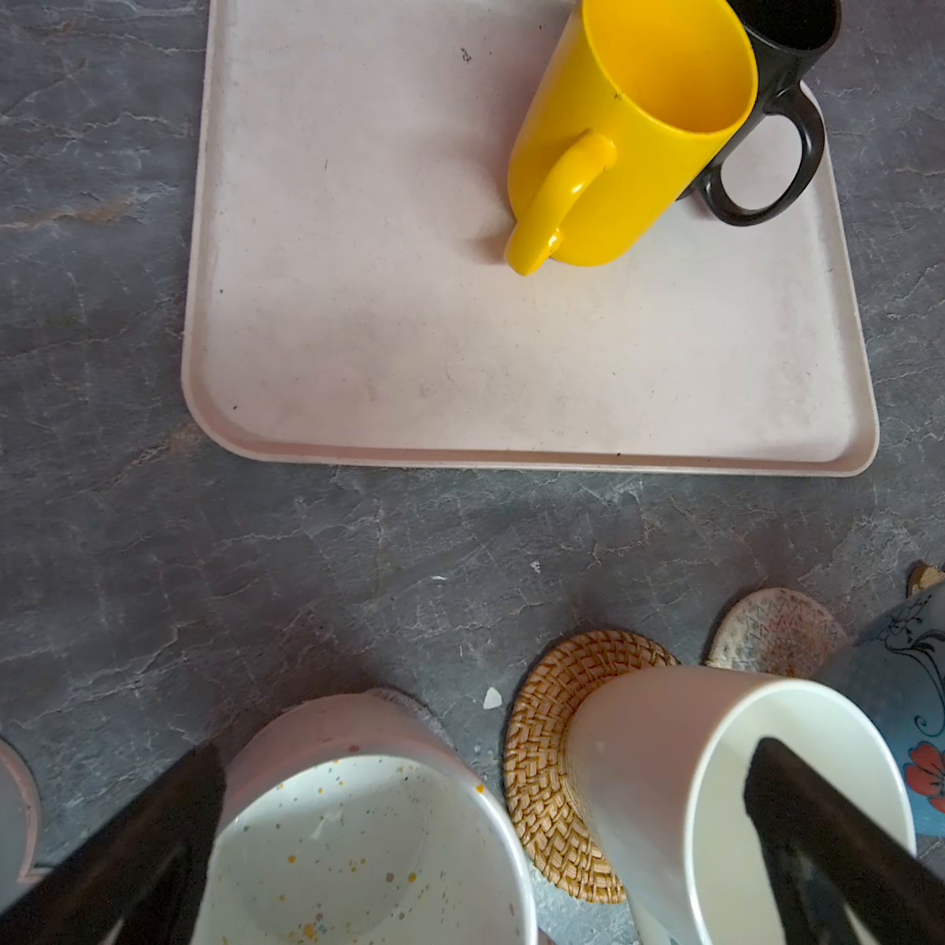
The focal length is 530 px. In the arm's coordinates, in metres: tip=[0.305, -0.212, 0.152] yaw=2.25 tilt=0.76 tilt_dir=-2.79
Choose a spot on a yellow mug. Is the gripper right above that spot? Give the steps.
Yellow mug: at (627, 138)
Going straight down, the gripper lands at: (381, 682)
Offset right in the picture ≈ 0.075 m
Offset up in the picture ≈ 0.193 m
Picture right, in the arm's axes = (cos(yaw), sin(yaw)) = (cos(2.25), sin(2.25)) = (-0.628, 0.778)
Picture up, in the arm's axes = (-sin(yaw), cos(yaw)) = (-0.778, -0.628)
Move = offset right * picture right + offset up * picture up = 0.075 * (-0.628, 0.778) + 0.193 * (-0.778, -0.628) = (-0.197, -0.063) m
Goal = tip + move = (0.305, -0.212) + (-0.197, -0.063) = (0.108, -0.275) m
Distance to move = sqrt((-0.197)^2 + (-0.063)^2) = 0.207 m
Lined up (within 0.02 m)? 0.207 >= 0.02, so no
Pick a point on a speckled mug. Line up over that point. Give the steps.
Speckled mug: at (357, 843)
Going straight down, the gripper lands at: (381, 682)
Offset right in the picture ≈ -0.008 m
Offset up in the picture ≈ -0.051 m
Picture right, in the arm's axes = (cos(yaw), sin(yaw)) = (cos(2.25), sin(2.25)) = (-0.628, 0.778)
Picture up, in the arm's axes = (-sin(yaw), cos(yaw)) = (-0.778, -0.628)
Move = offset right * picture right + offset up * picture up = -0.008 * (-0.628, 0.778) + (-0.051) * (-0.778, -0.628) = (0.045, 0.026) m
Goal = tip + move = (0.305, -0.212) + (0.045, 0.026) = (0.350, -0.186) m
Distance to move = sqrt(0.045^2 + 0.026^2) = 0.052 m
Lined up to begin with (within 0.02 m)? 0.052 >= 0.02, so no
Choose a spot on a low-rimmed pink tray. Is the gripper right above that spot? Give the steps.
Low-rimmed pink tray: at (472, 368)
Going straight down, the gripper lands at: (381, 682)
Offset right in the picture ≈ 0.038 m
Offset up in the picture ≈ 0.136 m
Picture right, in the arm's axes = (cos(yaw), sin(yaw)) = (cos(2.25), sin(2.25)) = (-0.628, 0.778)
Picture up, in the arm's axes = (-sin(yaw), cos(yaw)) = (-0.778, -0.628)
Move = offset right * picture right + offset up * picture up = 0.038 * (-0.628, 0.778) + 0.136 * (-0.778, -0.628) = (-0.130, -0.056) m
Goal = tip + move = (0.305, -0.212) + (-0.130, -0.056) = (0.175, -0.268) m
Distance to move = sqrt((-0.130)^2 + (-0.056)^2) = 0.142 m
Lined up (within 0.02 m)? 0.142 >= 0.02, so no
